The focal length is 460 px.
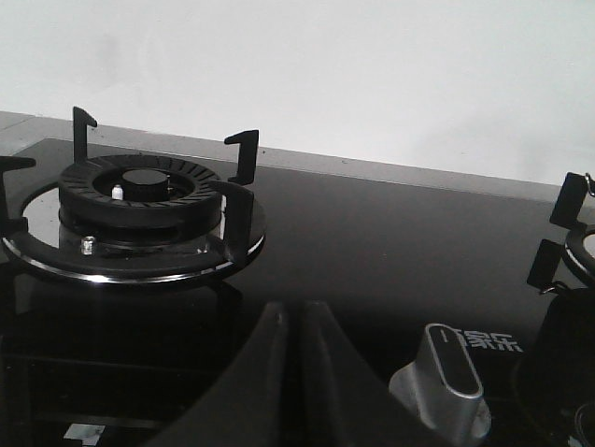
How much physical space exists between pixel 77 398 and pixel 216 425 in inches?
6.11

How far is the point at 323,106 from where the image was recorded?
0.566m

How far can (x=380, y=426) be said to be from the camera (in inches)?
2.69

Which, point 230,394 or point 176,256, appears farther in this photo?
point 176,256

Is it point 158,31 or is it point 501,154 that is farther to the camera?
point 501,154

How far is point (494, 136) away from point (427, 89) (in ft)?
0.362

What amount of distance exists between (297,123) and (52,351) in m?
0.418

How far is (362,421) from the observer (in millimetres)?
70

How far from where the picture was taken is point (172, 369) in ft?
0.708

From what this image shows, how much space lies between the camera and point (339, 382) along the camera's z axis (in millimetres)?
80

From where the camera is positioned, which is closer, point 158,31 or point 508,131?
point 158,31

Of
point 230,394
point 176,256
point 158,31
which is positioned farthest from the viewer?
point 158,31

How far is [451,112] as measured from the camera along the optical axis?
1.890 ft

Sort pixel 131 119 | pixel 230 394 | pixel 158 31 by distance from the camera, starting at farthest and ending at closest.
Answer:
pixel 131 119 > pixel 158 31 > pixel 230 394

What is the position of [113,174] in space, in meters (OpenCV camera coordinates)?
(-0.136, -0.036, 0.342)

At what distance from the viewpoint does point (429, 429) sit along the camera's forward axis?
0.069m

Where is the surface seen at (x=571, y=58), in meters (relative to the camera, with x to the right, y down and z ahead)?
(0.332, -0.200, 0.556)

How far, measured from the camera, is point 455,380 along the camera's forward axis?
7.06 inches

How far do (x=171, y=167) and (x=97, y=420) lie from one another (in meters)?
0.215

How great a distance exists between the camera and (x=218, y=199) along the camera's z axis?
0.321 meters

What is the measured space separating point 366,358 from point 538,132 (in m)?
0.481

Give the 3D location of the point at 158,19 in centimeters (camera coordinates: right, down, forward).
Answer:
(-15.9, -23.3, 52.0)

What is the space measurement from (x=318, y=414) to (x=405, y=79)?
1.746 feet
